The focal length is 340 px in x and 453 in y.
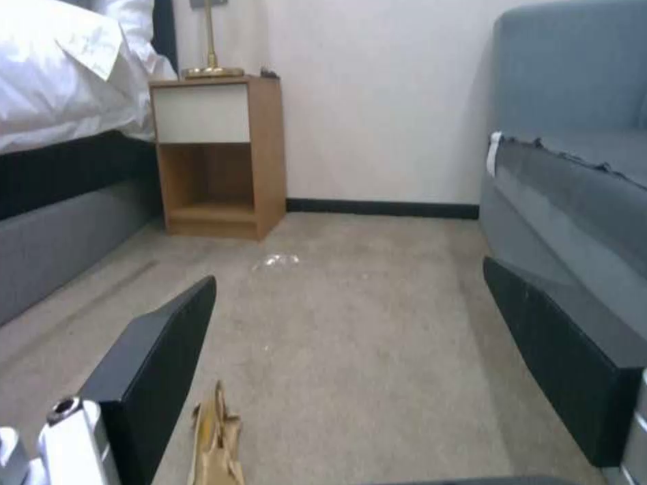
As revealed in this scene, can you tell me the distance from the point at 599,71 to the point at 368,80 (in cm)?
74.7

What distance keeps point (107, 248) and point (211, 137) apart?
1.537 feet

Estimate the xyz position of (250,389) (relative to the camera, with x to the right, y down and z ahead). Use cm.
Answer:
(-13.7, 20.6, 62.8)

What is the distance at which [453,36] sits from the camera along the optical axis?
1.241 m

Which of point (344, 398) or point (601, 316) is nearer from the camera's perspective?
point (601, 316)

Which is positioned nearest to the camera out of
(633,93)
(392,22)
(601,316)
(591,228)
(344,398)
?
(601,316)

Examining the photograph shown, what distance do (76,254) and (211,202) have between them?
0.512 metres

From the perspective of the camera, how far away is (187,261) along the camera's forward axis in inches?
43.91

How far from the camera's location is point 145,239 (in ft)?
4.228

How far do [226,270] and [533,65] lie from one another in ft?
3.588

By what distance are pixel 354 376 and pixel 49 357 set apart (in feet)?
2.153

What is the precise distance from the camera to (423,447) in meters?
0.516

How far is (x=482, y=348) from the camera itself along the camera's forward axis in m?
0.704

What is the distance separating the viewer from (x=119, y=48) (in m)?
0.943

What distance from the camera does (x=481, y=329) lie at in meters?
0.763

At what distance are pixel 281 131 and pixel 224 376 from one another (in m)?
0.944

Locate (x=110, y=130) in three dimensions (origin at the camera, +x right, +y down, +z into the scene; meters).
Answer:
(-0.689, -0.272, 1.073)

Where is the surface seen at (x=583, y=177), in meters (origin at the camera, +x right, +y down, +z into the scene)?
(0.391, -0.074, 0.497)

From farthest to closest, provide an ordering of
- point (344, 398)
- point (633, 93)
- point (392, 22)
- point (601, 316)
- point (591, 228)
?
1. point (392, 22)
2. point (633, 93)
3. point (344, 398)
4. point (591, 228)
5. point (601, 316)

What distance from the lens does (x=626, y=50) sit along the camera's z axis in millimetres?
983

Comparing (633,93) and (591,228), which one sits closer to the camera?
(591,228)

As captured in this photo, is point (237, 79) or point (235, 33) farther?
point (235, 33)

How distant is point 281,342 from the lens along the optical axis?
0.748 m
